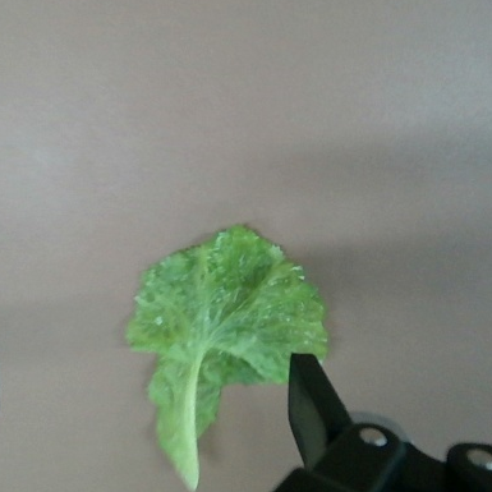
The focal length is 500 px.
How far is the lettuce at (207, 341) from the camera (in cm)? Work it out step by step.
True size ≈ 13.6 cm
Opposite edges: (151, 399), (287, 260)
Apparent size = √((287 - 151)² + (399 - 260)²) = 194 px
Depth = focal length · true size / apparent size = 500 · 13.6 / 194 = 35.1 cm
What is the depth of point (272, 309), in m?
0.320
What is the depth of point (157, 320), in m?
0.337
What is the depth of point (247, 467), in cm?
34.7
